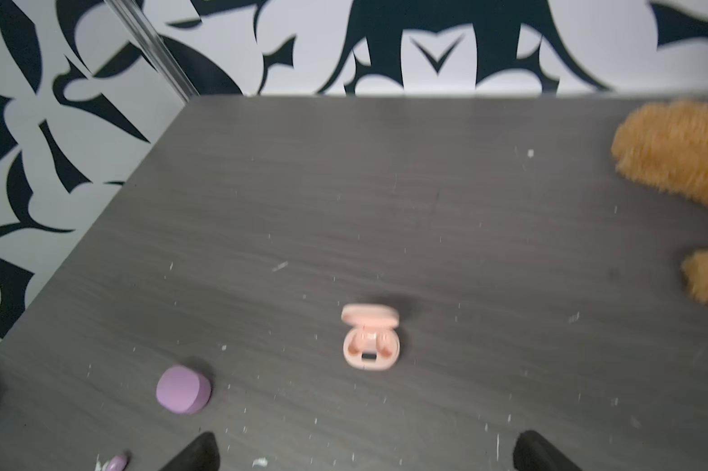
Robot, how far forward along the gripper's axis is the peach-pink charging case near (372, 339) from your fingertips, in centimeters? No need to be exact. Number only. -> 19
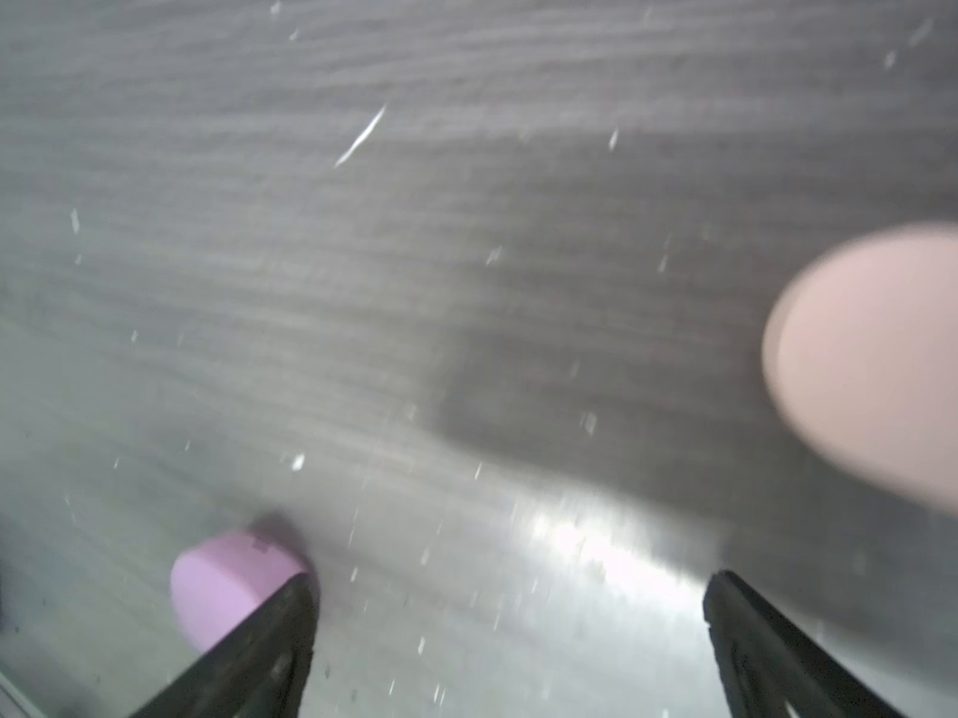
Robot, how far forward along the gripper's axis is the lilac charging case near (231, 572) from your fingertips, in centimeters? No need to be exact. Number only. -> 4
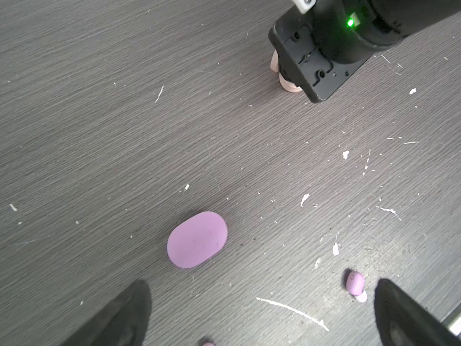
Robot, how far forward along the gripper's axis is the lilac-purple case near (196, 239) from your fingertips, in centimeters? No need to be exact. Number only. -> 11
